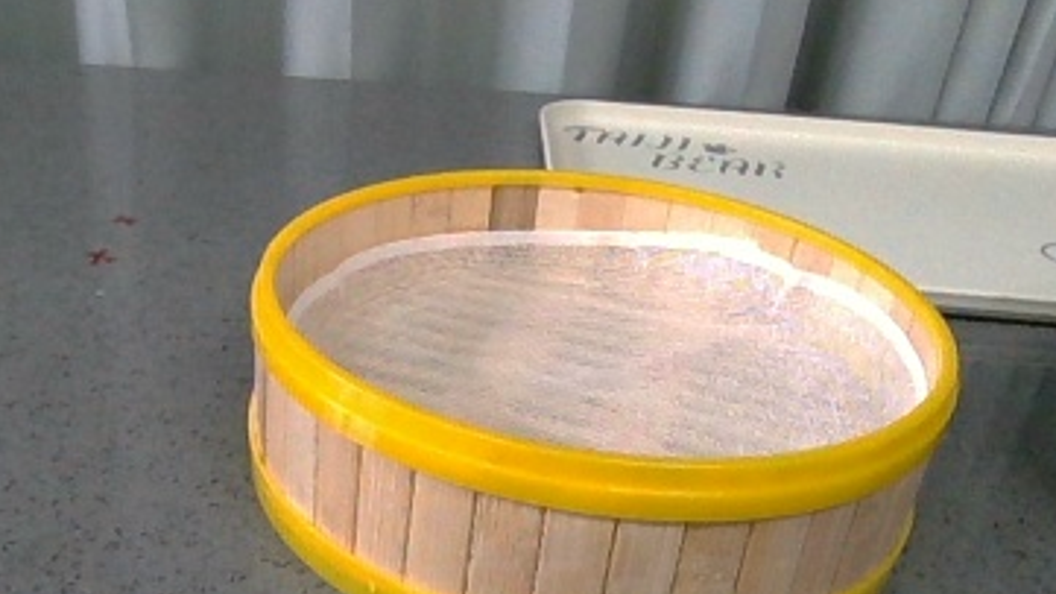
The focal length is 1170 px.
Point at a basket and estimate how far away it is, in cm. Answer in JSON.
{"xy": [457, 487], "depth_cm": 29.4}
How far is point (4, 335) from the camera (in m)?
0.465
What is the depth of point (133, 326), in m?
0.477
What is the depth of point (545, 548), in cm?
29.4
